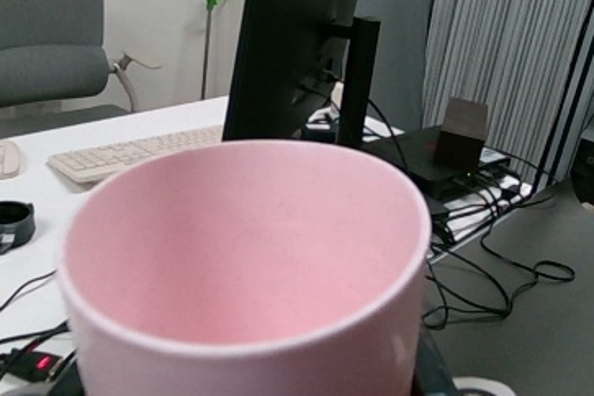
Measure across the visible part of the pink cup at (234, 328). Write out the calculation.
Actual span ~ 5.7 cm
Edge pixels: (72, 328), (418, 328)
Span in pixels = 418 - 72 = 346 px
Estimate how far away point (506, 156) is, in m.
1.278
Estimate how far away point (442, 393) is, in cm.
11.9
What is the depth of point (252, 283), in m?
0.152
